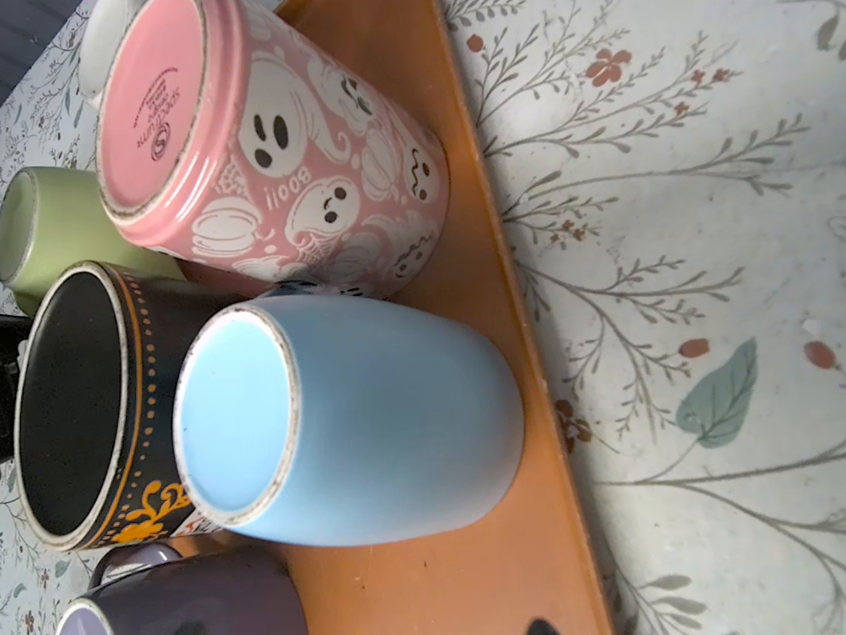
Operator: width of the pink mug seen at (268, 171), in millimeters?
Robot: around 81mm
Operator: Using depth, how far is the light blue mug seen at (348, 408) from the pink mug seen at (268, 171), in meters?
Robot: around 0.074m
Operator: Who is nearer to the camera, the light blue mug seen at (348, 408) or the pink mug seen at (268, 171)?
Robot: the light blue mug
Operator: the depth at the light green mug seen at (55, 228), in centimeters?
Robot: around 27.0cm
